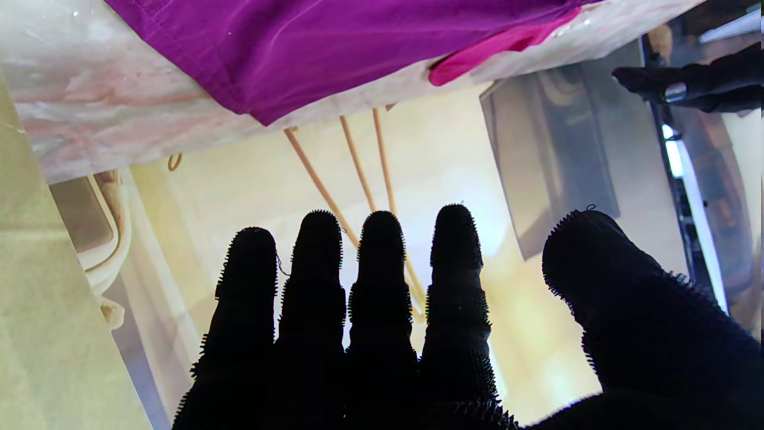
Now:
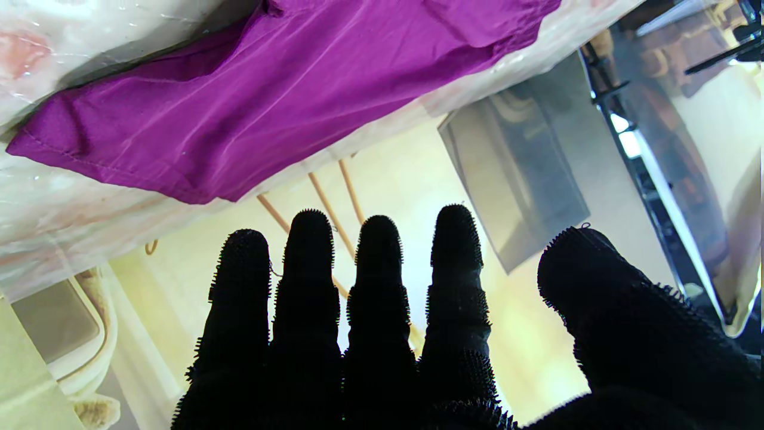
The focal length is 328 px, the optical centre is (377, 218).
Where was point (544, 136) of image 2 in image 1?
[586, 125]
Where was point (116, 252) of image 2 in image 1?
[140, 157]
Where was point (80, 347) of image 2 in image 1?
[92, 249]
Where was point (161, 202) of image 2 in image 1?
[193, 102]
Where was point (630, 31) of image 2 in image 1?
[692, 37]
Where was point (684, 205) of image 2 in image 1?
[715, 226]
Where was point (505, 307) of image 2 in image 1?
[516, 293]
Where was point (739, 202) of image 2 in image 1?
out of view
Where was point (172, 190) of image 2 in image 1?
[209, 81]
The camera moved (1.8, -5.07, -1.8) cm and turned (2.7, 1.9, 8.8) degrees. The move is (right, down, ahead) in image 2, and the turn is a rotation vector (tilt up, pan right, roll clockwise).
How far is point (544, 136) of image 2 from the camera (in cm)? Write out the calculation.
Same point in image 1: (586, 125)
Lens distortion: small
Corrected for the turn = (586, 125) rotated by (-2.7, -1.9, -8.8) degrees = (553, 114)
Shift in y = 114 - 136 = -22 px
Pixels from centre = 114 - 218 = -104 px
Depth = (focal length · move down - pixels from centre · move ahead) / shift = (328 · (-5.07) - (-104) · (-1.8)) / (-22) = (-1662.96 - 187.2) / (-22) = -1850.16 / (-22) = 84.1 cm
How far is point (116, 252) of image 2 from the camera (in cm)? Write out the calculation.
Same point in image 1: (140, 157)
Lens distortion: small
Corrected for the turn = (140, 157) rotated by (-2.7, -1.9, -8.8) degrees = (119, 210)
Shift in y = 210 - 252 = -42 px
Pixels from centre = 210 - 218 = -8 px
Depth = (focal length · move down - pixels from centre · move ahead) / shift = (328 · (-5.07) - (-8) · (-1.8)) / (-42) = (-1662.96 - 14.4) / (-42) = -1677.36 / (-42) = 39.9 cm
